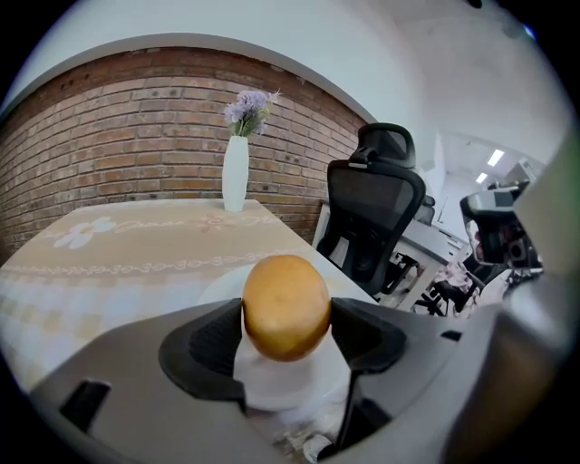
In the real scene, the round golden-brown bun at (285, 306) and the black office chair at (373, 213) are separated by 603 mm, point to point.
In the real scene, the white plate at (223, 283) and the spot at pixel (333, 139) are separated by 1033 mm, point to point.
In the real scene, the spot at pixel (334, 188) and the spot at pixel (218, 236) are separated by 646 mm, point to point.
